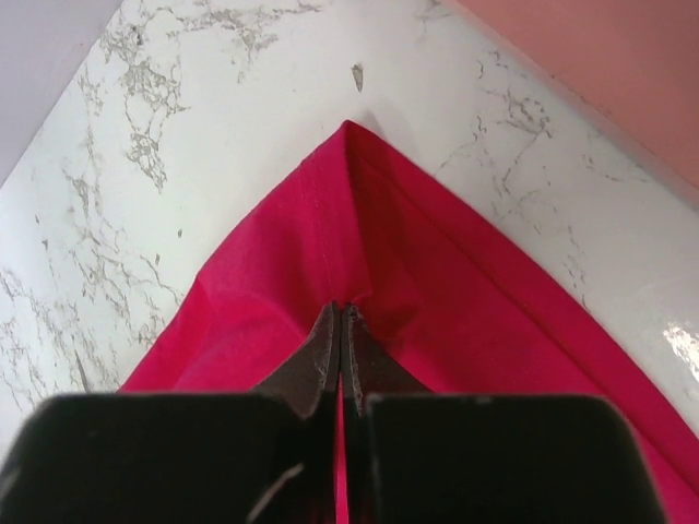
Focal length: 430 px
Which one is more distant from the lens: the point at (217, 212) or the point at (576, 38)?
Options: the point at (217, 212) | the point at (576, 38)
the point at (217, 212)
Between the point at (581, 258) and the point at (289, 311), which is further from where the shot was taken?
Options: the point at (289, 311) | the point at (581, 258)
the point at (289, 311)
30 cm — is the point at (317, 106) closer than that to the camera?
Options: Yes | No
Yes
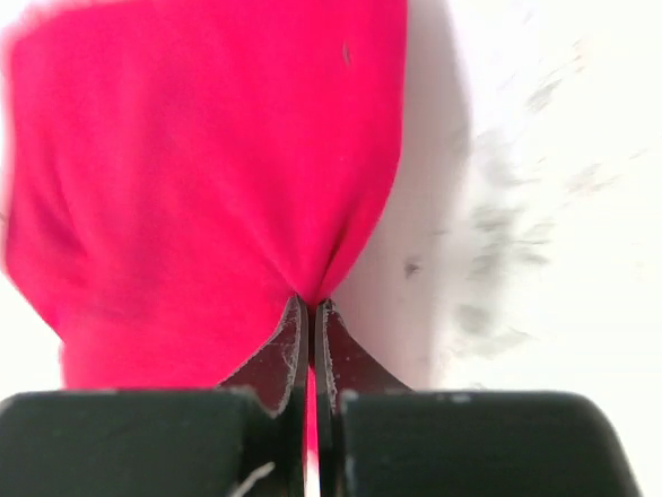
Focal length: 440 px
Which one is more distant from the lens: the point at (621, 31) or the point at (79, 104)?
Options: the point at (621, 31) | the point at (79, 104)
the point at (79, 104)
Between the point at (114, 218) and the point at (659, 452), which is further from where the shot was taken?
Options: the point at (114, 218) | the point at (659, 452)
the point at (114, 218)
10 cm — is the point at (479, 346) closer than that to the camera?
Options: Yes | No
No
